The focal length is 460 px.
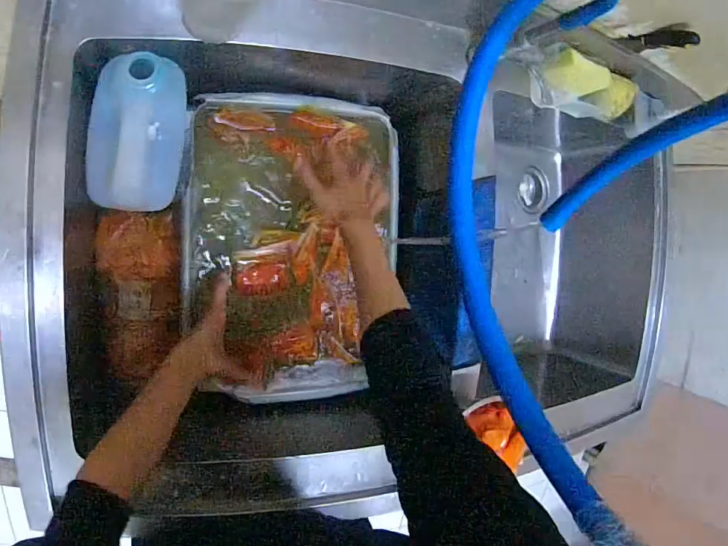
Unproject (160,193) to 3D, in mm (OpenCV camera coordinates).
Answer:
(-240, -95, 503)

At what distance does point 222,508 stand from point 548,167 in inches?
39.77

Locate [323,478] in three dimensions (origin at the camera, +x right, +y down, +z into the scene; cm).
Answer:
(-4.1, 27.6, 57.3)

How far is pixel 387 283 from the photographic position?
52.2 centimetres

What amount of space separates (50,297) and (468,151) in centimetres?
42.9

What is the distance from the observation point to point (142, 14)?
0.40 meters

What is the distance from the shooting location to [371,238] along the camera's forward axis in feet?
1.80

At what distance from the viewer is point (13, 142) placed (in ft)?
1.14

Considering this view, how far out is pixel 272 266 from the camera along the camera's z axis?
2.183ft

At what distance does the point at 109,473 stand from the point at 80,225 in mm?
445

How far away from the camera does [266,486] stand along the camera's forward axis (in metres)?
0.55

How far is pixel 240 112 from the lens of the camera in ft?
2.03

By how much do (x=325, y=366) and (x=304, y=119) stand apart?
383 millimetres

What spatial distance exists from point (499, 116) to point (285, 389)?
0.76m

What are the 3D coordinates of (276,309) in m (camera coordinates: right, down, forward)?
(-0.129, 0.055, 0.671)

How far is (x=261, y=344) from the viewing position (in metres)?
0.66

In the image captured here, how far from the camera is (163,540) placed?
0.48 metres

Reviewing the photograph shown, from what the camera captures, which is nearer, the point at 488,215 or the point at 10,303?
the point at 10,303

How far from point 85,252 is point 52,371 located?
0.28 m
